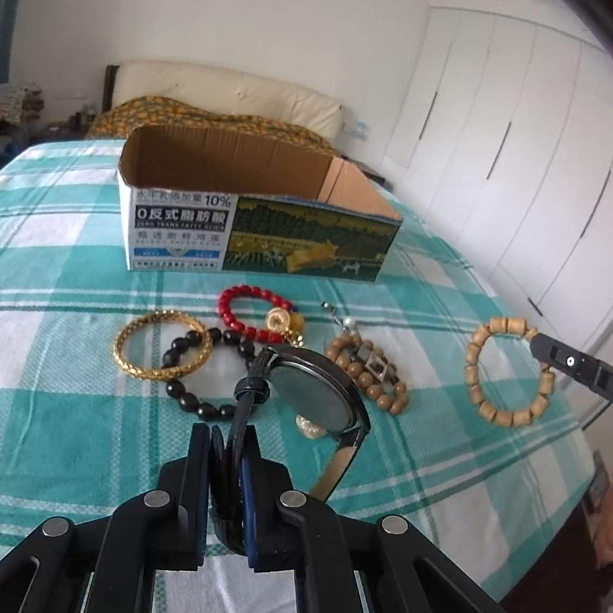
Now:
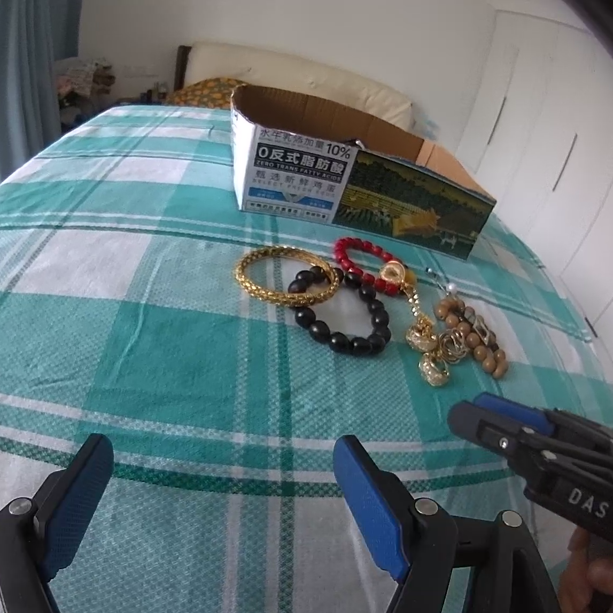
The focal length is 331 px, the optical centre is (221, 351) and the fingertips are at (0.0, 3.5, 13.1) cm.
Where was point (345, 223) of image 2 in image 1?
[235, 268]
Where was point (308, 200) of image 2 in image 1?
[193, 252]
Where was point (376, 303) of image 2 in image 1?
[255, 358]
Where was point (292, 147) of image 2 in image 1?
[170, 205]
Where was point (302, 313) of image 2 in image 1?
[171, 387]
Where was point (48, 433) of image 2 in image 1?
out of view
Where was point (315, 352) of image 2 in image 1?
[185, 423]
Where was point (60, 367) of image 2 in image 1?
out of view
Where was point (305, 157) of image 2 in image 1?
[184, 212]
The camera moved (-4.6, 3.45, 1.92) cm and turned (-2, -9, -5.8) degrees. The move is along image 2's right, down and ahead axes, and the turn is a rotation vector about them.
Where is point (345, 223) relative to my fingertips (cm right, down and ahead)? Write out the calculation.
Same point in image 1: (235, 268)
Lens distortion: too large to triangulate
Estimated depth: about 27.3 cm
Right of the camera: about 11.4 cm
Down from the camera: about -11.8 cm
Offset = (right, down, depth) - fingertips = (11.4, -11.8, 27.3) - (0.0, 3.5, 13.1) = (11.4, -15.3, 14.2) cm
If I closed now, would that point be between the fingertips? no
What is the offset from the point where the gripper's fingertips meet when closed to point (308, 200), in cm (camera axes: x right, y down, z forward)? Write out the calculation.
Same point in image 1: (193, 252)
Lens distortion: too large to triangulate
Estimated depth: about 25.7 cm
Right of the camera: about 7.5 cm
Down from the camera: about -12.9 cm
Offset = (right, down, depth) - fingertips = (7.5, -12.9, 25.7) - (0.0, 3.5, 13.1) = (7.5, -16.4, 12.6) cm
If I closed now, would that point be between the fingertips? no
